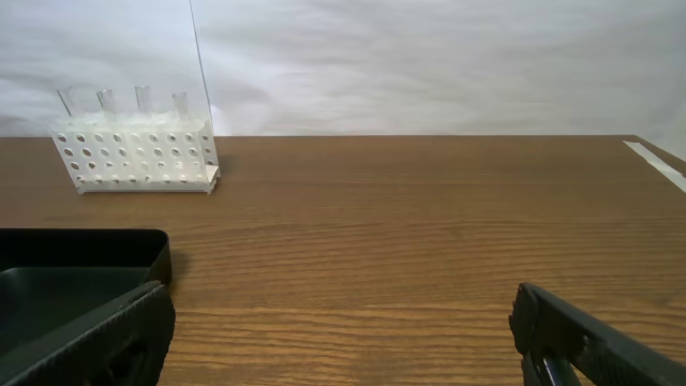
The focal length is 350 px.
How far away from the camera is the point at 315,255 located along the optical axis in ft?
1.20

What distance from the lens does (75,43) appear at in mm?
537

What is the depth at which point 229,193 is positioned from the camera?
0.47 m

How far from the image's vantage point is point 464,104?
0.60m

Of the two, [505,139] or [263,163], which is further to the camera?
[505,139]

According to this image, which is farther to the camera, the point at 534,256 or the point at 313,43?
the point at 313,43

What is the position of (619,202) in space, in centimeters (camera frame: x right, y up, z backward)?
(36.3, -0.7, -45.7)

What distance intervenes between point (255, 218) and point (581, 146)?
1.854 ft

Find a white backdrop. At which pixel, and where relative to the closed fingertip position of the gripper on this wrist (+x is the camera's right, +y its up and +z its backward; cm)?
(429, 64), offset (13.9, 24.3, -46.9)

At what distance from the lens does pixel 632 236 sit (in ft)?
1.30

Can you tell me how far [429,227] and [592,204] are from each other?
230 millimetres

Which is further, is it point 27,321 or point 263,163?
point 263,163

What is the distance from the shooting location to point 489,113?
0.61 meters

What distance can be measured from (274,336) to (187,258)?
13.8 centimetres

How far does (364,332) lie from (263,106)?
0.44m

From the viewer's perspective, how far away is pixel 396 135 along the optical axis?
633mm

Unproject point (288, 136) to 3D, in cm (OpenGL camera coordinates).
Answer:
(-9.7, 10.7, -62.6)

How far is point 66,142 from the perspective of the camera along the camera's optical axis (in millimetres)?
443
